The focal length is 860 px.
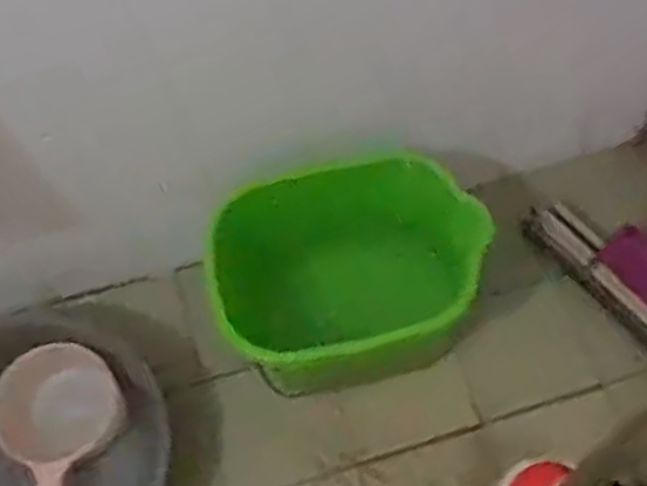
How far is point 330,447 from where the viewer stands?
49.67 inches

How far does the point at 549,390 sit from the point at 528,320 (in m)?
0.112

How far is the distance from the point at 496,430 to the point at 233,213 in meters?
0.477

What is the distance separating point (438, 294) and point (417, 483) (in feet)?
0.954

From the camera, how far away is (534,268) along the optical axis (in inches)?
51.12

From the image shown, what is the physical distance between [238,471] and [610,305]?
0.598 metres

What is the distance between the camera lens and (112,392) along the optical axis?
127.3 centimetres

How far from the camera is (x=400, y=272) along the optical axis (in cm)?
115.0

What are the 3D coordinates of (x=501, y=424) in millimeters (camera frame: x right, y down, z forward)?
(258, 262, 1210)

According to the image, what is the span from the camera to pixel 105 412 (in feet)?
4.153

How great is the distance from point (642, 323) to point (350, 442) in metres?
0.461

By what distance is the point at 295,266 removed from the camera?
3.795 ft

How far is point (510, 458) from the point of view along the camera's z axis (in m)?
1.191

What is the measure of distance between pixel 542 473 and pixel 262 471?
1.960 ft

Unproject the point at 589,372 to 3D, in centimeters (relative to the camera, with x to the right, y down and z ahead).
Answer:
(40.2, 19.7, 125.3)

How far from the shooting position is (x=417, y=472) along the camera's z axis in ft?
4.045

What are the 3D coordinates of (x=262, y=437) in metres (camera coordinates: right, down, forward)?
(-0.084, 0.284, 1.272)

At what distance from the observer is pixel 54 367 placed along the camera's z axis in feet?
4.131
